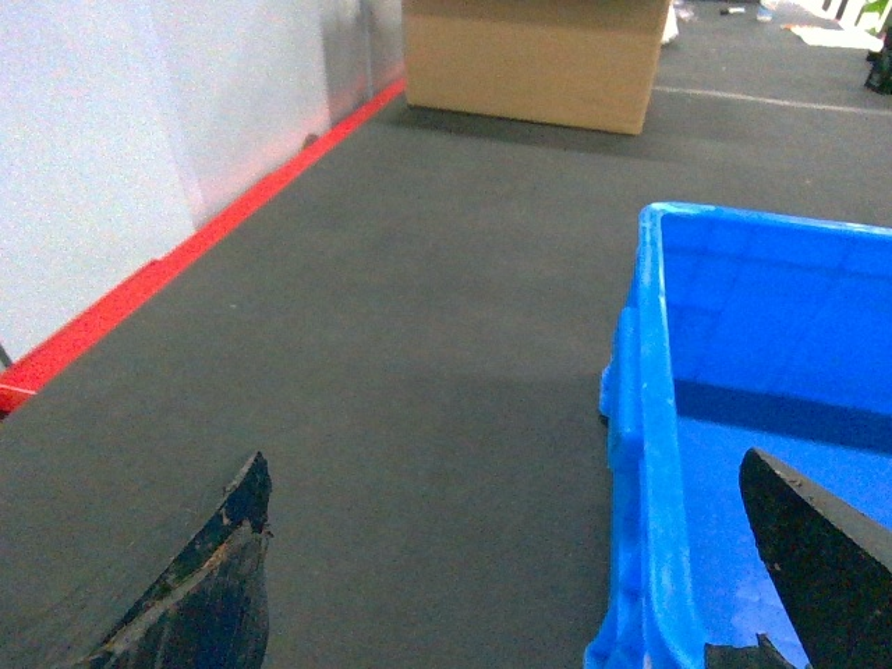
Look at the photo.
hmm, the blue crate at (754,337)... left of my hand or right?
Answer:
Right, I think.
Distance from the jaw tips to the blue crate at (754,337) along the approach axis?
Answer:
Roughly 32 centimetres.
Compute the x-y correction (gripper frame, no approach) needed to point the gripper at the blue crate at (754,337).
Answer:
You'd move 23 centimetres to the right and 15 centimetres down.
